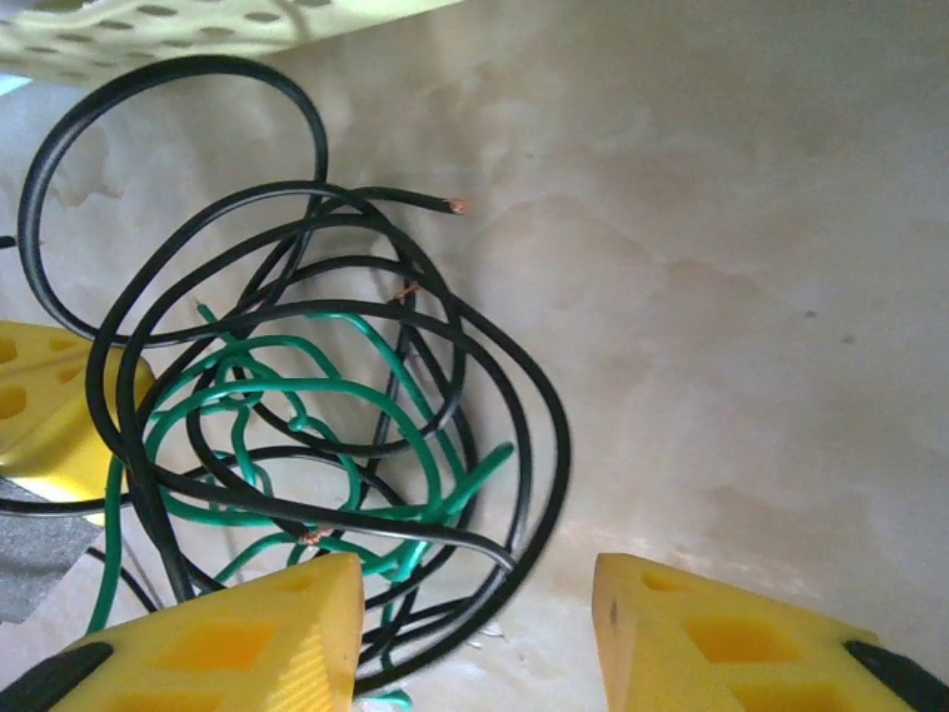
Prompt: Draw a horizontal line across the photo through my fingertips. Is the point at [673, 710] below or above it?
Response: below

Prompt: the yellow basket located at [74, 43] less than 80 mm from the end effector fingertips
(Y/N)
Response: N

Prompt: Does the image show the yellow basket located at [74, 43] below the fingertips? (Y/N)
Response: N

